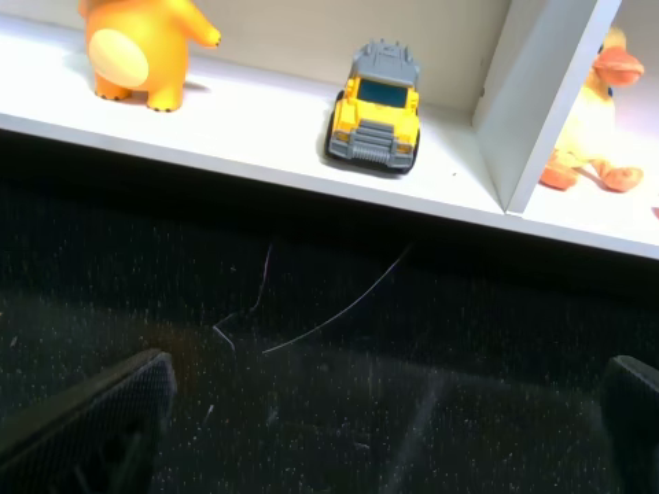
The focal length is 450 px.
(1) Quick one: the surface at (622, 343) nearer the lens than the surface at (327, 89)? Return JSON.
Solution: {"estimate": true}
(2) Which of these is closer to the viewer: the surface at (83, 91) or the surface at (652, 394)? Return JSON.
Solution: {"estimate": "surface at (652, 394)"}
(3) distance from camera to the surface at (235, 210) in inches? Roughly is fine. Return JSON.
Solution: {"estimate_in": 17}
